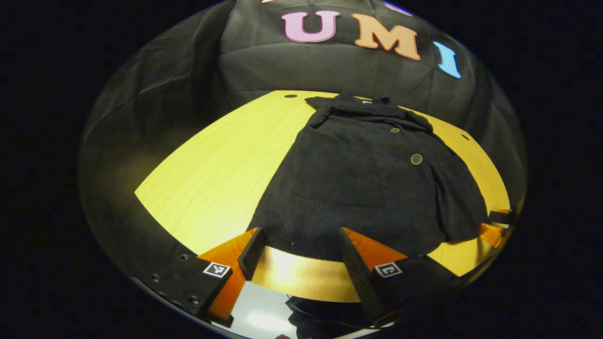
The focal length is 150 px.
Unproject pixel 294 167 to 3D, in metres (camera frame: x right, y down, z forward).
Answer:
(-0.010, -0.005, 0.218)

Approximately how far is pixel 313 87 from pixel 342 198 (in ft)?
2.35

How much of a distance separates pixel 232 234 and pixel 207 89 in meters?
0.90

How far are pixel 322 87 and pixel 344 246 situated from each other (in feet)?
2.55

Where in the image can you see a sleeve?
(459,202)

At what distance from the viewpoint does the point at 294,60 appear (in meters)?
0.56

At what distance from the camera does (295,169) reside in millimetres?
216

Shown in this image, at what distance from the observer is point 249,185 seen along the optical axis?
0.660ft

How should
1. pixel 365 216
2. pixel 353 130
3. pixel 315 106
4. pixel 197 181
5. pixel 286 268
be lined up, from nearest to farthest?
pixel 286 268 < pixel 365 216 < pixel 197 181 < pixel 353 130 < pixel 315 106

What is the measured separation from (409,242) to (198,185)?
0.31 meters

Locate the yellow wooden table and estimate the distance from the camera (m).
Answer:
(212, 178), 0.212 m

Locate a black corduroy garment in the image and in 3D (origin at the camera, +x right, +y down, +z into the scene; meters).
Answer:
(358, 178), at (0.080, 0.012, 0.200)

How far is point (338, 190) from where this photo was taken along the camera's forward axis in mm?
186

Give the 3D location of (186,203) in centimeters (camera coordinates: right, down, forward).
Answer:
(-17.2, 5.5, 17.1)

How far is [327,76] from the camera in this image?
59.4 centimetres

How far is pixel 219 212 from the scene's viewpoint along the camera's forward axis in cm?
16.4

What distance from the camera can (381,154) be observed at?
0.780 feet

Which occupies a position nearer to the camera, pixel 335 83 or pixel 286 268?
pixel 286 268

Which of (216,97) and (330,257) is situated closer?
(330,257)

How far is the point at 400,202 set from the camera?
0.16 meters
